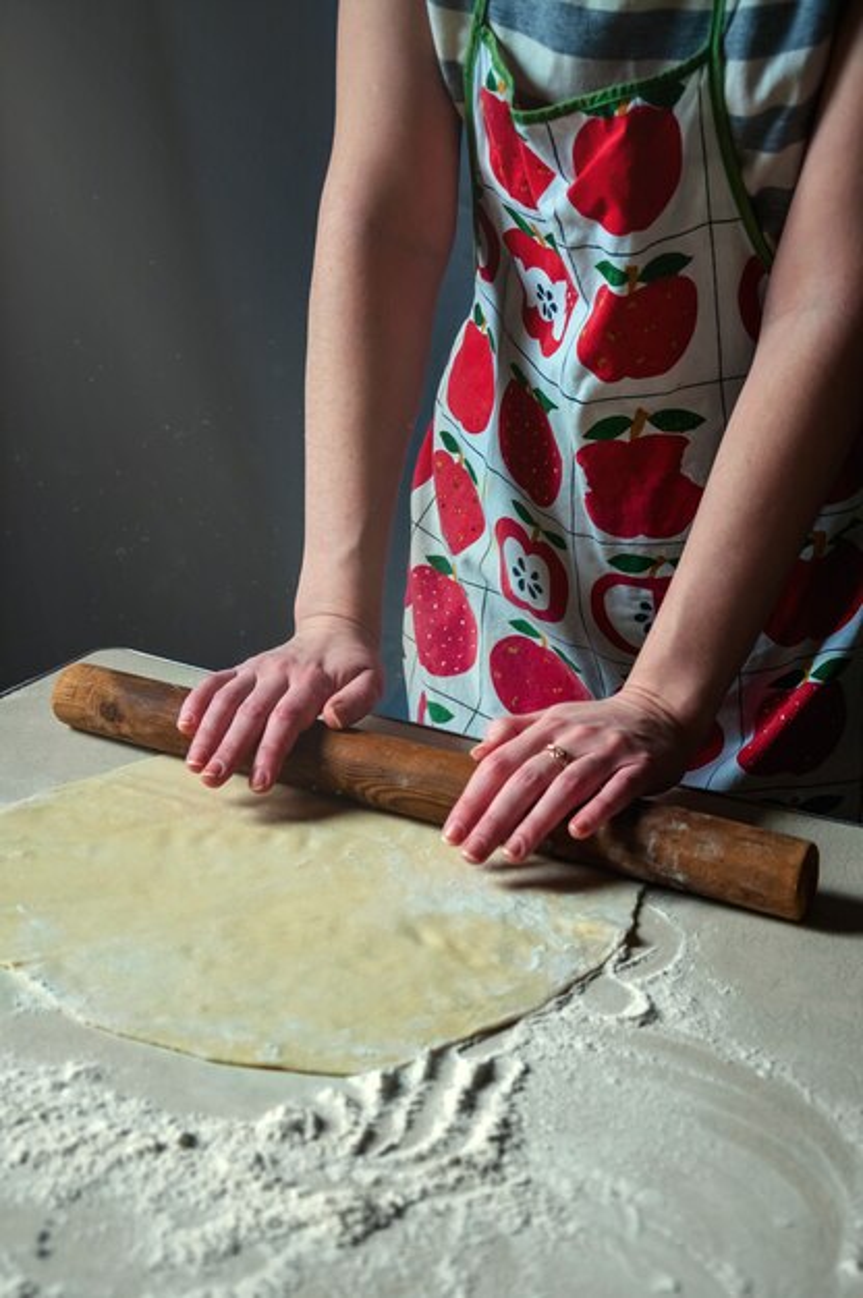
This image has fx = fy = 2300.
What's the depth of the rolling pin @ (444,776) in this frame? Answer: 1.30 metres
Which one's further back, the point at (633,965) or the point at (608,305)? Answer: the point at (608,305)
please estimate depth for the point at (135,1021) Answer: 1.12 metres
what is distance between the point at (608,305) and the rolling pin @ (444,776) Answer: 0.31 metres
